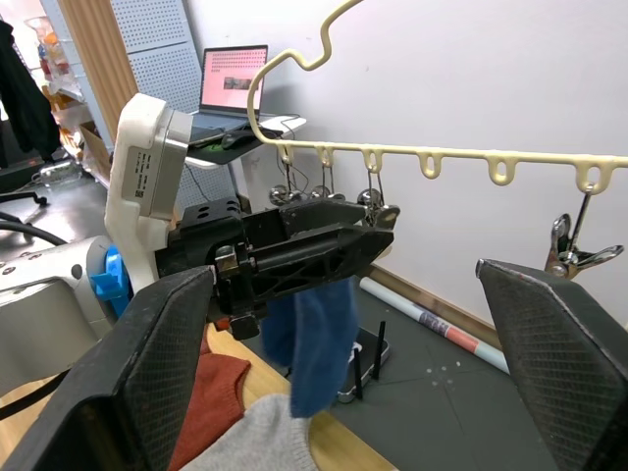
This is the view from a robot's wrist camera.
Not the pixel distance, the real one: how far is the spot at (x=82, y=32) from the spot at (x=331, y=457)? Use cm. 48.3 cm
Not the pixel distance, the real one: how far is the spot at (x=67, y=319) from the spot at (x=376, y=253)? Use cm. 14.4 cm
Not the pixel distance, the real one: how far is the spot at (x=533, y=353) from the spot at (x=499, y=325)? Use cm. 1.7 cm
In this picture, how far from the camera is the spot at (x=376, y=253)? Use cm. 18.3 cm.
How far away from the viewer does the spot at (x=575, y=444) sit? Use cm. That's 6.6 cm.
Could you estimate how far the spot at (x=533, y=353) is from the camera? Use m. It's about 0.080 m away.
